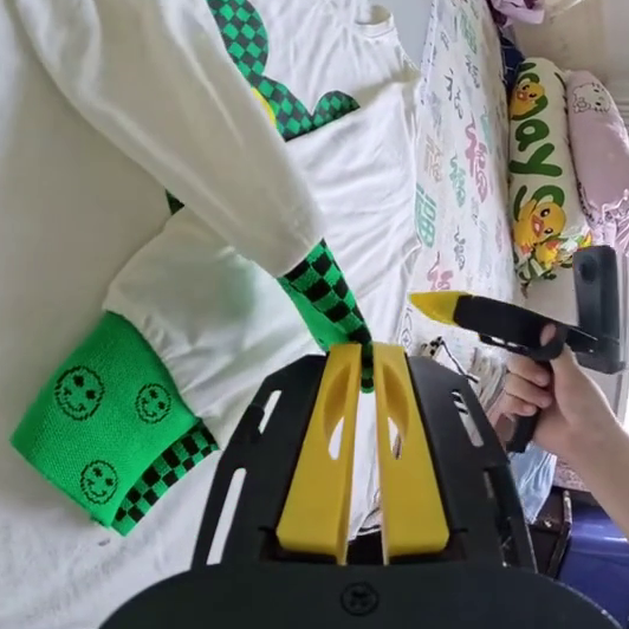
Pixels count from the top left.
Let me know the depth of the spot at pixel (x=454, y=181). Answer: 65.2 centimetres.
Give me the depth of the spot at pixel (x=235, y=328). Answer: 25.9 centimetres.
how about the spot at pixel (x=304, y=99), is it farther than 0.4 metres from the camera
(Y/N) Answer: N.
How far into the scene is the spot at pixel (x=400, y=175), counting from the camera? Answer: 45.1 centimetres.
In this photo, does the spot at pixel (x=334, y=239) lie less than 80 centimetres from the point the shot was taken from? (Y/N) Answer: Y.
